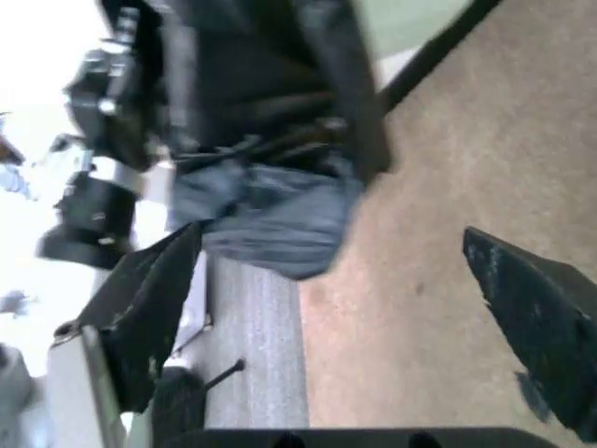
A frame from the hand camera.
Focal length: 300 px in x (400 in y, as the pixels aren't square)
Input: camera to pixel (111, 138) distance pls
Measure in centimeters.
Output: About 21.1 cm
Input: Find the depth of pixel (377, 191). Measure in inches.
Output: About 26.6 in
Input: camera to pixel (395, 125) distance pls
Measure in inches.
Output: About 26.1 in
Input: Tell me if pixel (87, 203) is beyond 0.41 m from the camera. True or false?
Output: False
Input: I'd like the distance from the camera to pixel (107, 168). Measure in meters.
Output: About 0.218 m
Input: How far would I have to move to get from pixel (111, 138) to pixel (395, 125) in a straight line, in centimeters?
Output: About 58.4 cm
